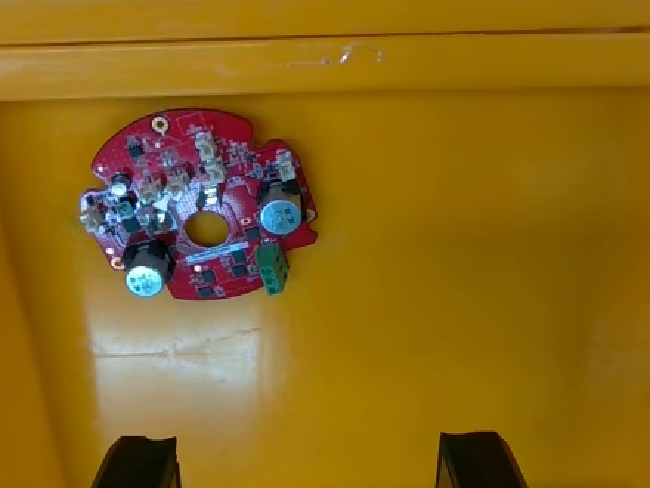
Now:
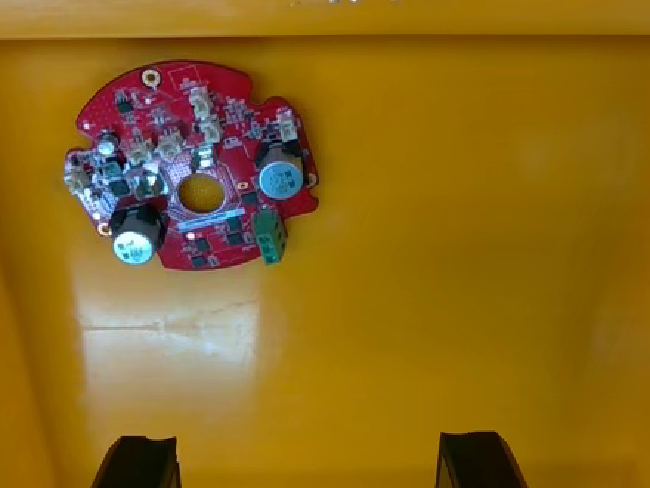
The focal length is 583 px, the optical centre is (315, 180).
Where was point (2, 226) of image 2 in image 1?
[21, 262]
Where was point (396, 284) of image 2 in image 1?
[393, 311]
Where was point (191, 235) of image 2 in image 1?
[198, 268]
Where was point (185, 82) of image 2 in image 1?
[191, 127]
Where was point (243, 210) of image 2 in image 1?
[246, 244]
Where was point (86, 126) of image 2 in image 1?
[100, 169]
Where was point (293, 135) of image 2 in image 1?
[292, 174]
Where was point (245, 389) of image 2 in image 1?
[251, 413]
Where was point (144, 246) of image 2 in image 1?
[154, 279]
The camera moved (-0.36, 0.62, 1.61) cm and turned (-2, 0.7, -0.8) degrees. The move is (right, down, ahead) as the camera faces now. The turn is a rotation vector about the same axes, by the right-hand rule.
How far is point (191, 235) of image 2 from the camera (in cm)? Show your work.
Match in image 1: (198, 268)
Lens distortion: small
Corrected for the turn = (198, 268) rotated by (2, -0.7, 0.8) degrees = (190, 246)
Disparity in y = 246 - 235 = 11 px
Pixels from centre = 246 - 180 = 66 px
Depth = (focal length · move down - pixels from centre · move ahead) / disparity = (583 · 0.62 - 66 · 1.61) / 11 = (361.46 - 106.26) / 11 = 255.2 / 11 = 23.2 cm
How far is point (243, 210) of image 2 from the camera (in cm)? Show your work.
Match in image 1: (246, 244)
Lens distortion: small
Corrected for the turn = (246, 244) rotated by (2, -0.7, 0.8) degrees = (238, 223)
Disparity in y = 223 - 210 = 13 px
Pixels from centre = 223 - 180 = 43 px
Depth = (focal length · move down - pixels from centre · move ahead) / disparity = (583 · 0.62 - 43 · 1.61) / 13 = (361.46 - 69.23) / 13 = 292.23 / 13 = 22.5 cm
